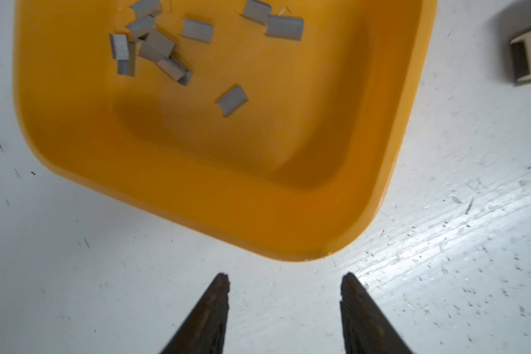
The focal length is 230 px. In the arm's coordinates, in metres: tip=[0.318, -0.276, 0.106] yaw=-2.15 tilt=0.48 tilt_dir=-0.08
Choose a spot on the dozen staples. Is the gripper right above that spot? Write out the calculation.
Dozen staples: pixel (198, 30)
Going straight down, the gripper lands at: (308, 215)
Offset right in the image ≈ -0.085 m
Offset up in the image ≈ 0.136 m
Image right, in the arm's axes = (cos(yaw), sin(yaw)) = (cos(-2.15), sin(-2.15)) = (-0.547, -0.837)
Image up, in the arm's axes = (-sin(yaw), cos(yaw)) = (0.837, -0.547)
Move = offset right × image right + offset up × image up = -0.085 × (-0.547, -0.837) + 0.136 × (0.837, -0.547) = (0.160, -0.003) m
New position = tip + move = (0.318, -0.276) + (0.160, -0.003) = (0.478, -0.279) m
Distance to move = √(0.160² + (-0.003)²) = 0.160 m
Lined up (within 0.02 m)? 0.160 ≥ 0.02, so no
